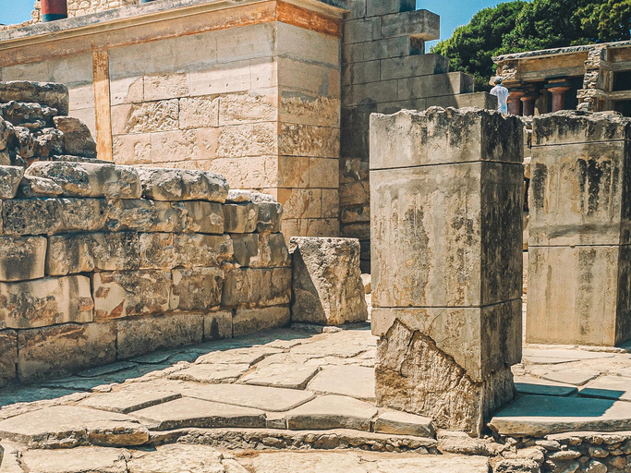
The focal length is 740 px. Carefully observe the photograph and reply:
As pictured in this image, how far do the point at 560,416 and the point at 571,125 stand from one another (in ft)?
9.51

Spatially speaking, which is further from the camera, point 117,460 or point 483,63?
point 483,63

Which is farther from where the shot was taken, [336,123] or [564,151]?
[336,123]

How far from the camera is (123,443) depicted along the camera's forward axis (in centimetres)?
420

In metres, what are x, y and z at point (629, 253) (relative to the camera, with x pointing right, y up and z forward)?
(2.71, -0.15, 6.43)

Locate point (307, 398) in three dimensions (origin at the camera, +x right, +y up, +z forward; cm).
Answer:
(-5, -105, 483)

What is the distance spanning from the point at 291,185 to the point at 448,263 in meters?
5.46

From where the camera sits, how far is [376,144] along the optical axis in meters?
4.60

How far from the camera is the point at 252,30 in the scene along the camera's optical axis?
31.3ft

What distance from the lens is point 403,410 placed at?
14.8 feet

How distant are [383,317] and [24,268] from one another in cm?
273

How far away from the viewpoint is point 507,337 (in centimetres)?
462

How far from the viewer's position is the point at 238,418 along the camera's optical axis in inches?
175

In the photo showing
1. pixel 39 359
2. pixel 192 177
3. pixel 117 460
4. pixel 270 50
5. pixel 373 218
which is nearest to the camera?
pixel 117 460

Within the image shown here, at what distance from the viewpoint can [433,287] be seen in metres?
4.43

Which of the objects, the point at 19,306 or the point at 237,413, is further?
the point at 19,306

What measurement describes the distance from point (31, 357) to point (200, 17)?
5.88 m

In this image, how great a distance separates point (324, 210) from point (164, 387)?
5.30 meters

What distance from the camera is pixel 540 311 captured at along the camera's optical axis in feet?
21.3

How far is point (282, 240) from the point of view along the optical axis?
7.84 metres

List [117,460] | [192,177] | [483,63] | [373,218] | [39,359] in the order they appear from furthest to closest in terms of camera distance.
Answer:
1. [483,63]
2. [192,177]
3. [39,359]
4. [373,218]
5. [117,460]

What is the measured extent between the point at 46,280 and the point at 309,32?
18.1ft

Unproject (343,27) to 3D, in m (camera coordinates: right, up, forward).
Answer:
(0.39, 2.92, 10.37)
